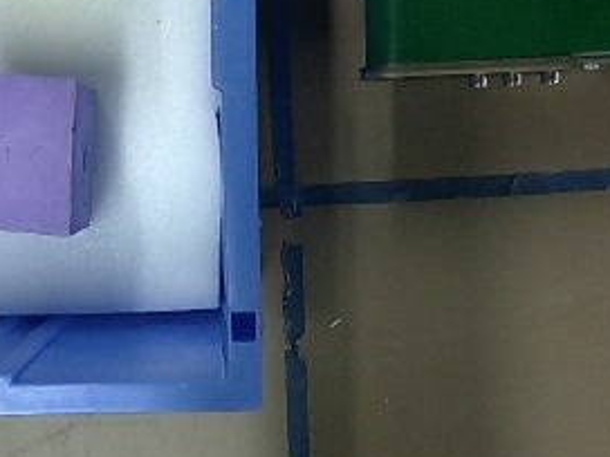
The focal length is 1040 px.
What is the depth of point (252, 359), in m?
0.355
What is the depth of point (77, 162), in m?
0.407
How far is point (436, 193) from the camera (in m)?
0.479
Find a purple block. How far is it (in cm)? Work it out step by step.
Pixel: (3, 148)
Edge pixels: (0, 232), (12, 73)
Apparent span = sqrt((12 - 0)**2 + (232 - 73)**2) = 159 px
Physical span ~ 6.1 cm
Depth = focal length * physical span / apparent span = 1040 * 6.1 / 159 = 39.9 cm
